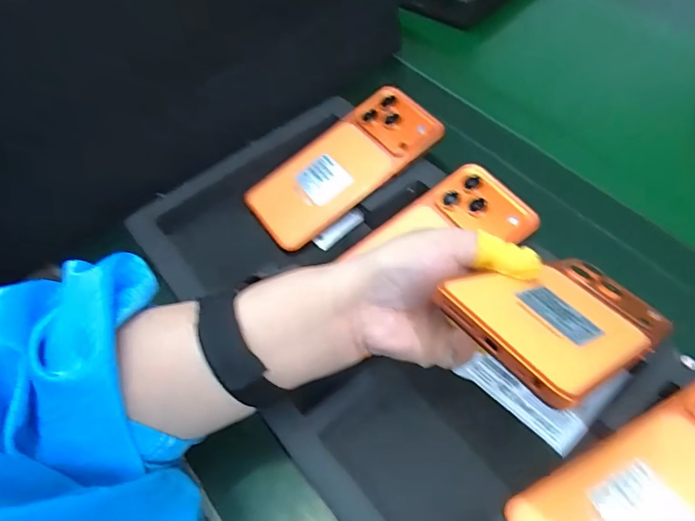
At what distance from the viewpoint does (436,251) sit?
0.745 feet

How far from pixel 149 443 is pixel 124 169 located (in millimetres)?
277

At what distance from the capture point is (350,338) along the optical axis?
0.235 metres

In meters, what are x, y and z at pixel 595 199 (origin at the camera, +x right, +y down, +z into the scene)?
(0.213, -0.051, 0.385)

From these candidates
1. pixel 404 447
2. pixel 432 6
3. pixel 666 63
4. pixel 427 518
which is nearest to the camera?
pixel 427 518

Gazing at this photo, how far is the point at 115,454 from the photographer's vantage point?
23.9 centimetres

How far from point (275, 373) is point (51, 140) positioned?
1.017 feet

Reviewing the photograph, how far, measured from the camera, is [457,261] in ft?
0.754

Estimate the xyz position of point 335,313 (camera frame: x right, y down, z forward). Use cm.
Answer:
(-0.5, 2.7, 23.4)

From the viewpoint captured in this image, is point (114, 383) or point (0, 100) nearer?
point (114, 383)

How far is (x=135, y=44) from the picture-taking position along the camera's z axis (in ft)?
1.277

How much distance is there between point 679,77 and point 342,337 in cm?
74.2

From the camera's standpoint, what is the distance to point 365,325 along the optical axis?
234 mm

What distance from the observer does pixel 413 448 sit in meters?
0.284

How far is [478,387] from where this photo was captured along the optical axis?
0.965ft

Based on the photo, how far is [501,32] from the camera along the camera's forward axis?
0.619 metres

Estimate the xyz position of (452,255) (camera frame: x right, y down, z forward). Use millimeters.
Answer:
(53, -2, 229)

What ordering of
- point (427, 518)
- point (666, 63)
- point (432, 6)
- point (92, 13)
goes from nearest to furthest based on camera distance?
point (427, 518)
point (92, 13)
point (432, 6)
point (666, 63)

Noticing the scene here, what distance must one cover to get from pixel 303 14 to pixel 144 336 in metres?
0.336

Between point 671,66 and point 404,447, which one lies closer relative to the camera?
point 404,447

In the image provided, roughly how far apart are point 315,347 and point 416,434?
10.6 centimetres

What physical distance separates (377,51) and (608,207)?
0.939 feet
